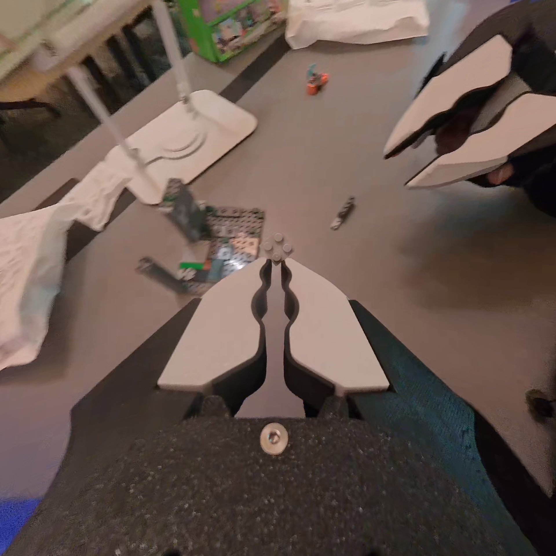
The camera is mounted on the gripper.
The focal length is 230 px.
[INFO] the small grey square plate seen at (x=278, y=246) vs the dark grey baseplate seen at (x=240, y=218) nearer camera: The small grey square plate
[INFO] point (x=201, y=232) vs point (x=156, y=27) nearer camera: Point (x=201, y=232)
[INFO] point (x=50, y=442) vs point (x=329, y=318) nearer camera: Point (x=329, y=318)
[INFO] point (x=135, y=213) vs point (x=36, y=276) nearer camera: Point (x=36, y=276)
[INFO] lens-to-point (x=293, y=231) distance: 30.7cm
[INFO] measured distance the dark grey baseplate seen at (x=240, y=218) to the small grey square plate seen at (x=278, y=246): 20.0cm
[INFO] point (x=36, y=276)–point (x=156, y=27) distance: 267.1cm
